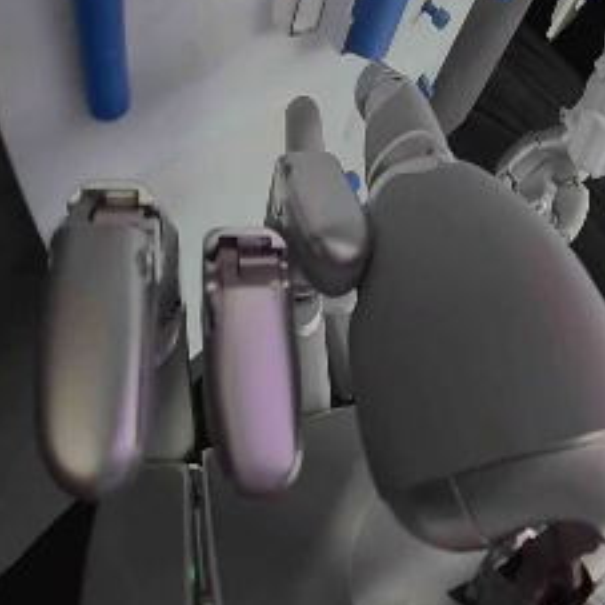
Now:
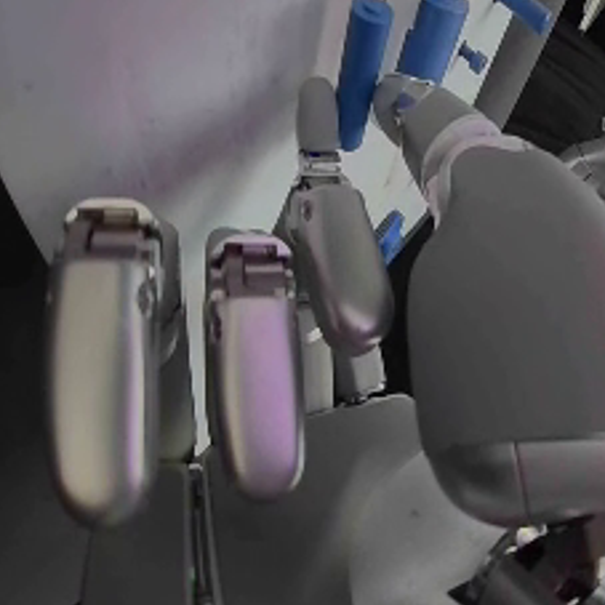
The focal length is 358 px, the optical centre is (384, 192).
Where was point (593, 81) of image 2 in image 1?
[555, 90]
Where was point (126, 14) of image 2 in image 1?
out of view
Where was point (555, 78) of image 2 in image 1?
[518, 82]
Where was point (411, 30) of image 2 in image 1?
out of view
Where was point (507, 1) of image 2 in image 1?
out of view
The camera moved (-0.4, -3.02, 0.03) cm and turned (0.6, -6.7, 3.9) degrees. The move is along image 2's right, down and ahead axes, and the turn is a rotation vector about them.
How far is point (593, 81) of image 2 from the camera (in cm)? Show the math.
In image 1: (555, 90)
Lens distortion: too large to triangulate
Depth by eye: about 182.3 cm
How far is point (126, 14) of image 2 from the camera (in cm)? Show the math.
In image 1: out of view, so can't triangulate
Depth by eye: about 7.0 cm
